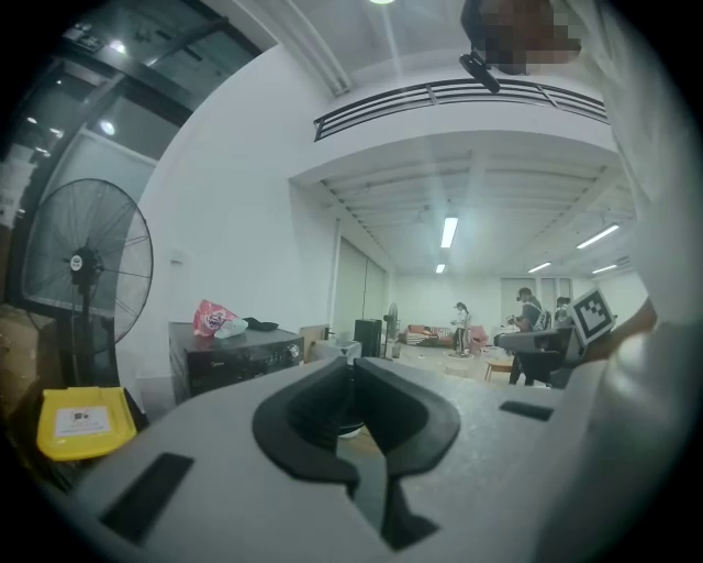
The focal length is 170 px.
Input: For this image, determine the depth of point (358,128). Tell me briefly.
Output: Point (358,128) has a depth from the camera of 133 centimetres.
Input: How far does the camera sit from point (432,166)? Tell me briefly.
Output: From the lens, point (432,166) is about 157 centimetres away.
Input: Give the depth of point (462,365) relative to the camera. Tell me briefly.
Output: The distance between the lens and point (462,365) is 277 centimetres.
